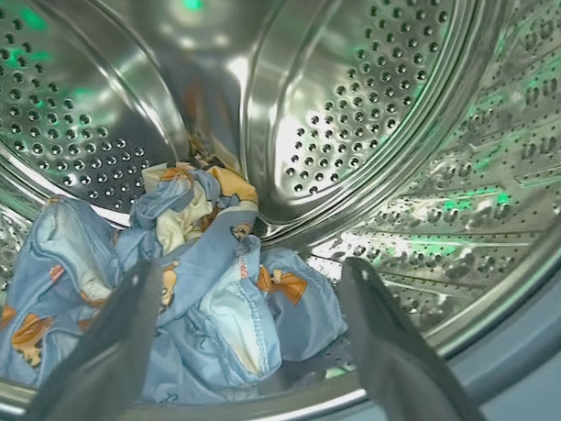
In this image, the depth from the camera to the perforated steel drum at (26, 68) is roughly 0.380 m.
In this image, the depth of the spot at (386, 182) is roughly 0.461 m.
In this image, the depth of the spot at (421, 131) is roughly 0.447 m.
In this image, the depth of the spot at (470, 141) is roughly 0.387 m.
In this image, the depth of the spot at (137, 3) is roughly 0.359 m.
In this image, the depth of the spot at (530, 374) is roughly 0.170 m.
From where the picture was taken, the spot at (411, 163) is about 0.449 m away.
